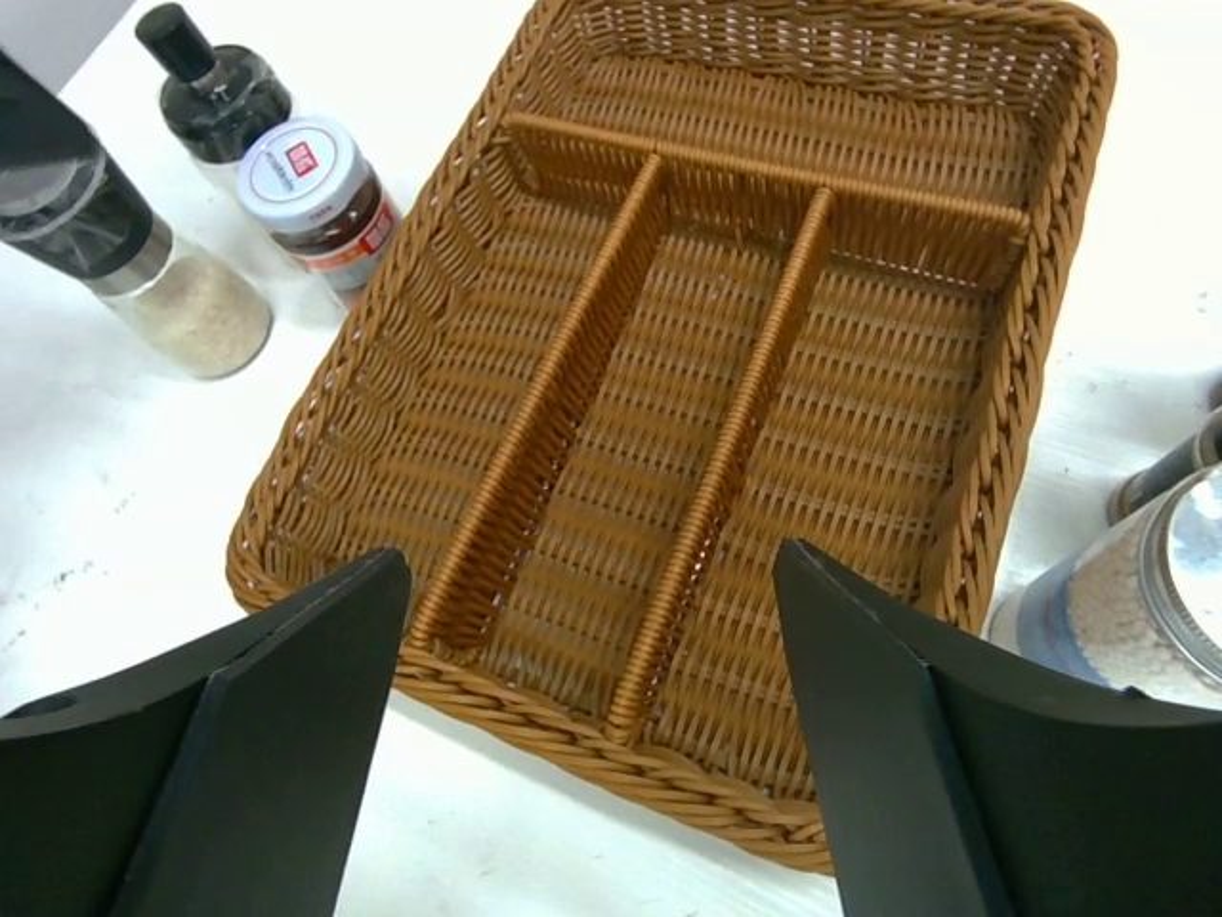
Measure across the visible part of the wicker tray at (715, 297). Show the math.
Actual size ≈ 29.7 cm
Opposite edges: (420, 197), (1016, 483)
Apparent size = sqrt((1016 - 420)^2 + (483 - 197)^2) = 661 px
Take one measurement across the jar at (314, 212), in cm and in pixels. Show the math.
Actual size ≈ 5.6 cm
Opposite edges: (282, 245), (366, 161)
Apparent size = sqrt((366 - 282)^2 + (245 - 161)^2) = 119 px
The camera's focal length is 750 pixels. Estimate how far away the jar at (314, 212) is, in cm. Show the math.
Distance = focal length * actual size / apparent size = 750 * 5.6 / 119 = 35.3 cm
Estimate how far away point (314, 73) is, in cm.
51.8
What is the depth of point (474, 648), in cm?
33.1
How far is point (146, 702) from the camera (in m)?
0.072
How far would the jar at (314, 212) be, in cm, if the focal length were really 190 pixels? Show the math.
Distance = focal length * actual size / apparent size = 190 * 5.6 / 119 = 8.9 cm
